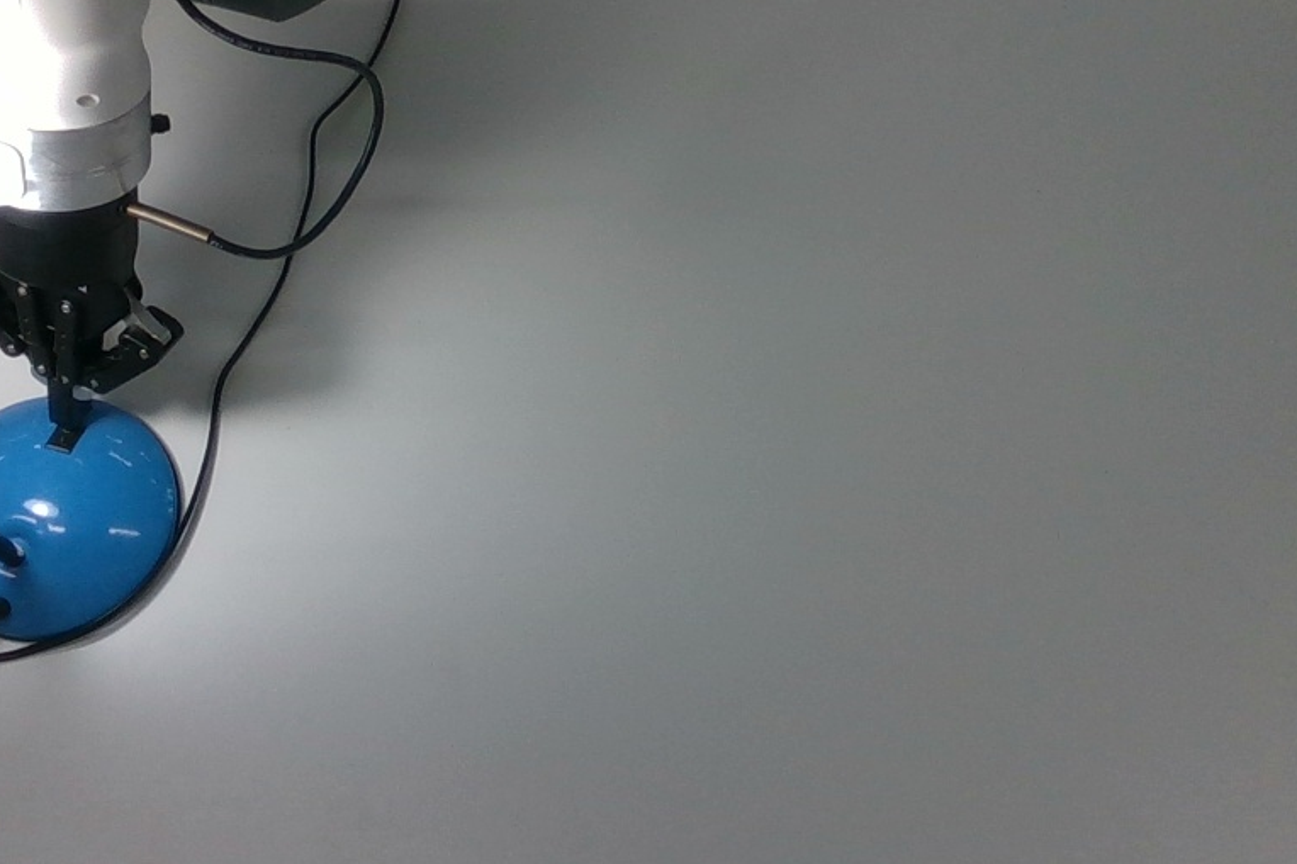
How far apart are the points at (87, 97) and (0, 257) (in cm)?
11.4
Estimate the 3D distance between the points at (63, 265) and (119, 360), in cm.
7.7
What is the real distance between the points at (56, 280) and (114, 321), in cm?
4.6
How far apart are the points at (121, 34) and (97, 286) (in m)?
0.144
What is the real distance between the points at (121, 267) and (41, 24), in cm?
15.8
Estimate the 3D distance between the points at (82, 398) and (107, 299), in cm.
8.9
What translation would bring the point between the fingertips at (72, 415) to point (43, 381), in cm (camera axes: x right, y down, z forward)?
-1.0, -2.0, -2.1
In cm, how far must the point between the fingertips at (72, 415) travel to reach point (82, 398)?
3.0
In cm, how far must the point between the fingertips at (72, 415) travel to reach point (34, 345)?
6.8
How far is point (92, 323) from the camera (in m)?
0.771
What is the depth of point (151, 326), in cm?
77.2
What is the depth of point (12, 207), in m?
0.707
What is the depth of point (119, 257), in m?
0.741
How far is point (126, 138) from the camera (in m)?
0.686
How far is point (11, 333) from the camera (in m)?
0.801
